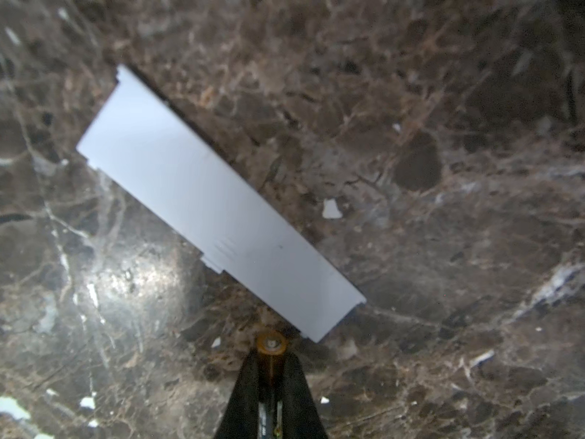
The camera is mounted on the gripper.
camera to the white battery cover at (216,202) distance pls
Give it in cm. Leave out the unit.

7.2

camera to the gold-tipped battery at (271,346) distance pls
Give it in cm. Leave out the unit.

8.7

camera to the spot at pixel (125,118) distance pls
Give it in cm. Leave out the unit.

6.2

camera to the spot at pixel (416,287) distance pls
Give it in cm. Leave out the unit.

9.7

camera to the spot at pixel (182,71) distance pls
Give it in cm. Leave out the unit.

6.3

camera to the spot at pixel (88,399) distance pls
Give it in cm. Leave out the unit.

8.6

